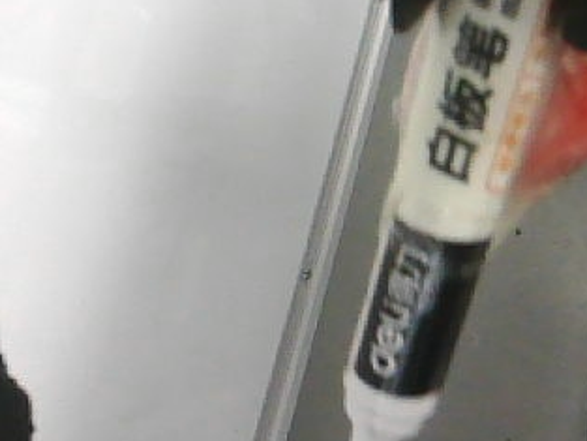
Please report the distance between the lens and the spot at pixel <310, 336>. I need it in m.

0.404m.

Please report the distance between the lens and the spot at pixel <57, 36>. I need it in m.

0.300m.

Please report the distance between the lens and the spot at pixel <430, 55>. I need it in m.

0.105m.

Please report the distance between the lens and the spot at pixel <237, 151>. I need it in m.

0.360m.

